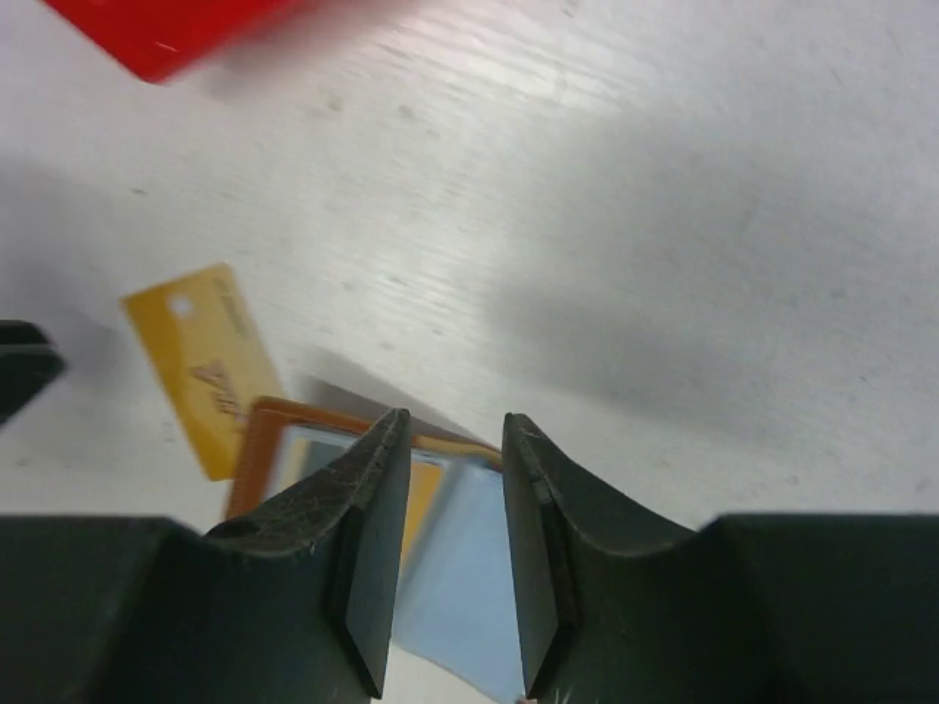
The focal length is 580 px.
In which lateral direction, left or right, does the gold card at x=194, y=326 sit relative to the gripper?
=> I'm going with left.
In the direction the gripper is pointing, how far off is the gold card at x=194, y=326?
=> About 0.068 meters.
